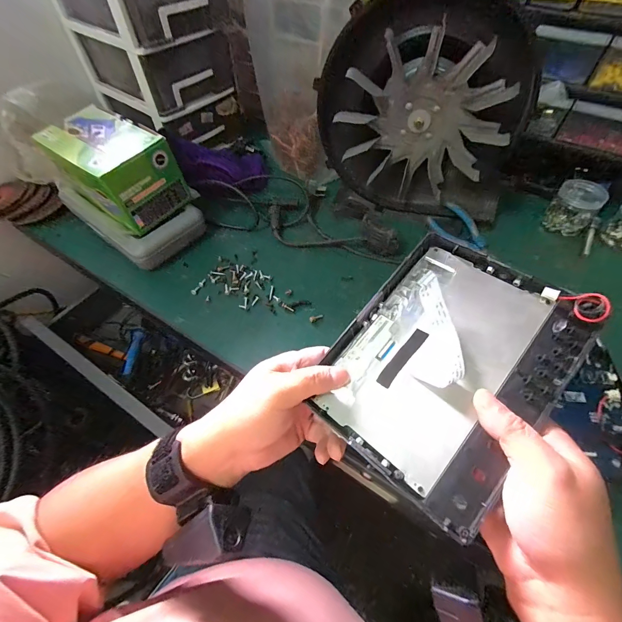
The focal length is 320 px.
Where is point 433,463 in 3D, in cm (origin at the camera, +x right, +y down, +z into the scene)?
(8.2, 10.2, 21.7)

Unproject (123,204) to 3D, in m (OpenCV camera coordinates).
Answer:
(-0.246, -0.140, 0.426)

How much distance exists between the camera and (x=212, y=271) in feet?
1.596

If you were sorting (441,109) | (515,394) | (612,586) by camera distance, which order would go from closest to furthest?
(612,586)
(515,394)
(441,109)

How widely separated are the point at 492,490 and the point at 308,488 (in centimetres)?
42.8

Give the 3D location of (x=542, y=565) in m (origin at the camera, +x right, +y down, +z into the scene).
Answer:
(0.121, 0.133, 0.170)

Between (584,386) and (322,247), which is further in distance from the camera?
(322,247)

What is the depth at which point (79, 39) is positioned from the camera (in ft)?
1.834

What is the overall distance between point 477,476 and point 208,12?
70.1 cm

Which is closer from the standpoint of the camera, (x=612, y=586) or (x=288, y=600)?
(x=612, y=586)

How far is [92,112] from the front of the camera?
1.528 ft

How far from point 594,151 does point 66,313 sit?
0.924 meters

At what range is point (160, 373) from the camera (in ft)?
1.859

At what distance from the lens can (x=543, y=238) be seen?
0.523 meters

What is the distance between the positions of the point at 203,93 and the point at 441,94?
0.420 m

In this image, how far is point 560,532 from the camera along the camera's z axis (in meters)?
0.166

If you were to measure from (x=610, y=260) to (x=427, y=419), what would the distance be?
0.478 m

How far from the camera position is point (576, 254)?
50.2 cm

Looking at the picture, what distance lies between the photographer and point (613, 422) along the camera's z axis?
1.098 ft

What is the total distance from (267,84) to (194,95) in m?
0.136

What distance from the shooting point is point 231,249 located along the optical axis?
1.677 feet

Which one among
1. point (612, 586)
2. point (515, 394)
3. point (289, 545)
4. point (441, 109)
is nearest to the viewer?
point (612, 586)

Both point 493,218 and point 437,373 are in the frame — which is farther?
point 493,218
